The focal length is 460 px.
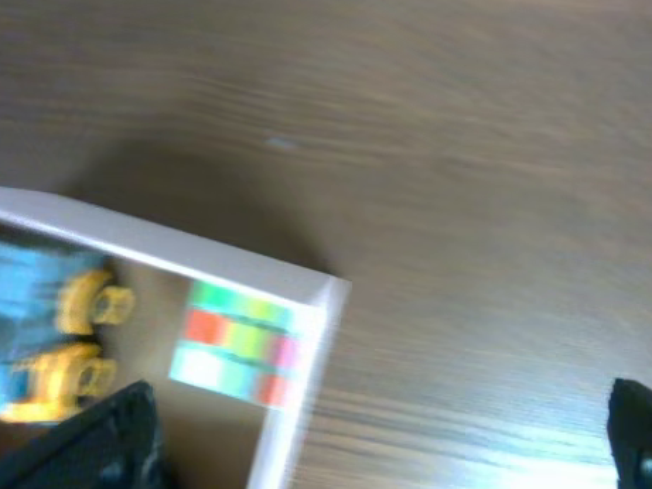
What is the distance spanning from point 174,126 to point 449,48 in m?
0.168

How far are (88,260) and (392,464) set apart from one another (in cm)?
20.5

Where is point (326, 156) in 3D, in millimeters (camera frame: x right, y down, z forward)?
(1, -52, 270)

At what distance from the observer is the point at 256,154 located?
0.905 ft

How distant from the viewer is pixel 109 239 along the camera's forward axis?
0.198 m

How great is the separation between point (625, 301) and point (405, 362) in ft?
0.436

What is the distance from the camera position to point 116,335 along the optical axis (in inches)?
11.38

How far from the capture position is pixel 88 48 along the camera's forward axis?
11.38 inches

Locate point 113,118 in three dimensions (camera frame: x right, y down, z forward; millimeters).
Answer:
(-126, -76, 288)

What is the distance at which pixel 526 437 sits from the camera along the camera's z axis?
0.850 feet

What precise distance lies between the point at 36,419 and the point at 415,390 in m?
0.197

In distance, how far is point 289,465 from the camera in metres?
0.279

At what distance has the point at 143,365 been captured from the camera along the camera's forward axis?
28.8 cm

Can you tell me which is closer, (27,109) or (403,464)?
(403,464)

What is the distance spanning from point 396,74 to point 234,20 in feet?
0.334

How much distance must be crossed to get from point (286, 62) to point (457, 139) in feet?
0.361

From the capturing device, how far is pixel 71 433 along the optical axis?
0.075 m

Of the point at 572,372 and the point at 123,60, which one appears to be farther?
the point at 123,60

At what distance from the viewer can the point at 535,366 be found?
0.844 ft

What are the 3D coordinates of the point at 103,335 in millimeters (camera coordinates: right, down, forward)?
(-132, 55, 290)
